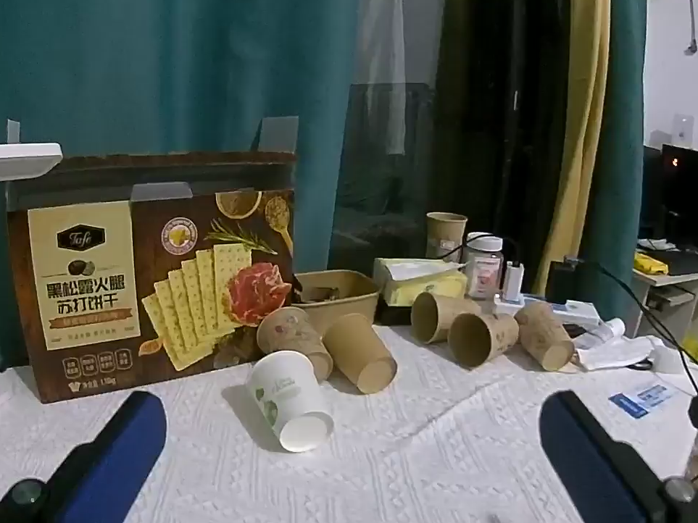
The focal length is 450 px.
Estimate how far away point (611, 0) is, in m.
0.963
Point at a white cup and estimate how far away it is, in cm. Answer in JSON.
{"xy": [285, 387], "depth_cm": 40.9}
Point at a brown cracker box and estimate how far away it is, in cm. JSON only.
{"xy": [148, 266], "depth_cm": 44.6}
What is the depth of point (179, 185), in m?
0.448
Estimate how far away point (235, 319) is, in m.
0.531
